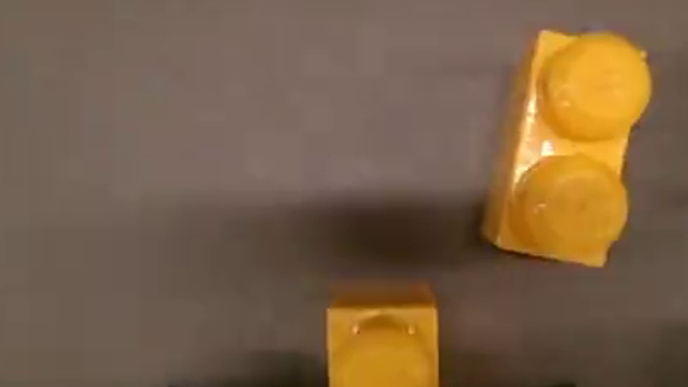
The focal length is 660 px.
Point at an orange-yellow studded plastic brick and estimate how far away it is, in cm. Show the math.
Location: (557, 202)
Edge pixels: (548, 256), (590, 35)
Size in pixels = sqrt((590 - 548)^2 + (256 - 35)^2) = 225 px
Actual size: about 5.7 cm
Depth = focal length * actual size / size in pixels = 660 * 5.7 / 225 = 16.7 cm
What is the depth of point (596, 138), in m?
0.173
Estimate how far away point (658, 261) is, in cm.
22.2
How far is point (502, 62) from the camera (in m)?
0.220
